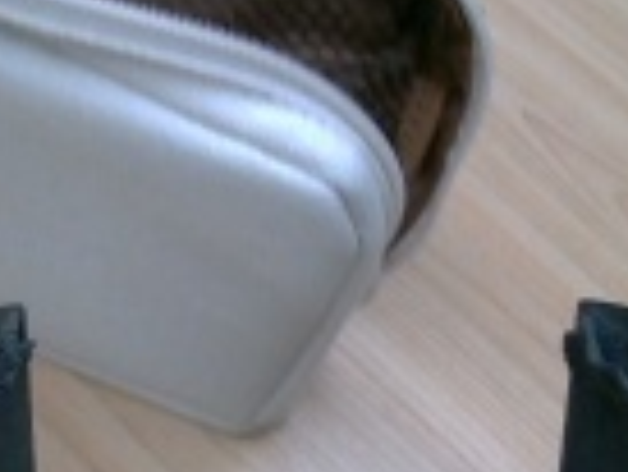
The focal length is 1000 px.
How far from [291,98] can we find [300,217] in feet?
0.061

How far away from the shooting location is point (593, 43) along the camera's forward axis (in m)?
0.366

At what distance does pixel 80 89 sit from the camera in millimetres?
148

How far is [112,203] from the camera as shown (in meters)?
0.167

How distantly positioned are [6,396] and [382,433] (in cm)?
16.6

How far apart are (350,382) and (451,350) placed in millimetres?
32

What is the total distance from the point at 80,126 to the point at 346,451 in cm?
11.6

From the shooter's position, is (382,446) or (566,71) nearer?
(382,446)

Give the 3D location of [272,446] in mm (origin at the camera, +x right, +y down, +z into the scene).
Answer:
(-10, 49, 230)

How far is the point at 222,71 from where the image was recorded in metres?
0.144

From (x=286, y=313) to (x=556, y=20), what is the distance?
8.94 inches

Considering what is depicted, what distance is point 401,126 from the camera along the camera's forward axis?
0.705 ft

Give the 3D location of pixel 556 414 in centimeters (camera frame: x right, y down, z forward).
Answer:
(6.2, 4.6, 26.1)

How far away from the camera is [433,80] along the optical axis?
0.209m

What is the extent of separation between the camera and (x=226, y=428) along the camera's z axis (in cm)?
22.5

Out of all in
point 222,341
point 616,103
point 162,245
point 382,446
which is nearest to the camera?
point 162,245

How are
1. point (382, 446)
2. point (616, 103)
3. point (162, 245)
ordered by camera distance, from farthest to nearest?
point (616, 103), point (382, 446), point (162, 245)

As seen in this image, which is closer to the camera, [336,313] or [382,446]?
[336,313]

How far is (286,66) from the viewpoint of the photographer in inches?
5.80

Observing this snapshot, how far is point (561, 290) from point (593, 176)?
0.168 feet

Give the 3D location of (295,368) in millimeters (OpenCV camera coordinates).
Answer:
(-4, 26, 196)

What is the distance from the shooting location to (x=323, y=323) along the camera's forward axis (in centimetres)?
18.0
